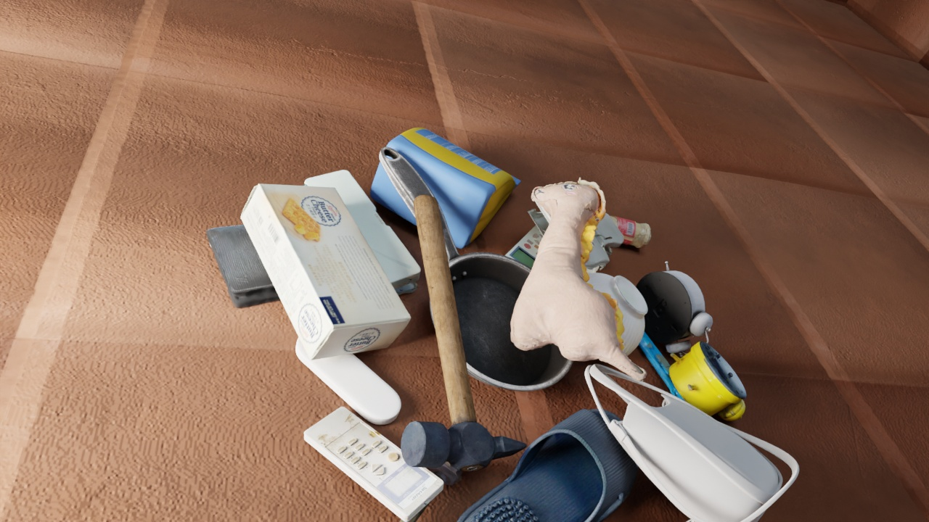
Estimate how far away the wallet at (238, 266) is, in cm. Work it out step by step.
Edges: (225, 226), (257, 304)
Physical size parallel to the image plane: about 9.7 cm
Size in the image = sqrt((257 - 225)^2 + (304 - 226)^2) = 84 px
Focal length: about 670 px
Depth = focal length * physical size / size in the image = 670 * 9.7 / 84 = 77.4 cm
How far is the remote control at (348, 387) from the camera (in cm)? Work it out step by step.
Edges: (298, 341), (392, 421)
Physical size parallel to the image plane: about 12.9 cm
Size in the image = sqrt((392 - 298)^2 + (421 - 341)^2) = 123 px
Depth = focal length * physical size / size in the image = 670 * 12.9 / 123 = 70.3 cm
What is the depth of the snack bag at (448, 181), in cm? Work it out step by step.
Edges: (386, 144), (501, 206)
Physical size parallel to the image plane: about 18.6 cm
Size in the image = sqrt((501 - 386)^2 + (206 - 144)^2) = 131 px
Depth = focal length * physical size / size in the image = 670 * 18.6 / 131 = 95.1 cm
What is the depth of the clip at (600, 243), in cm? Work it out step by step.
Edges: (531, 209), (604, 267)
Physical size parallel to the image plane: about 12.9 cm
Size in the image = sqrt((604 - 531)^2 + (267 - 209)^2) = 93 px
Depth = focal length * physical size / size in the image = 670 * 12.9 / 93 = 92.9 cm
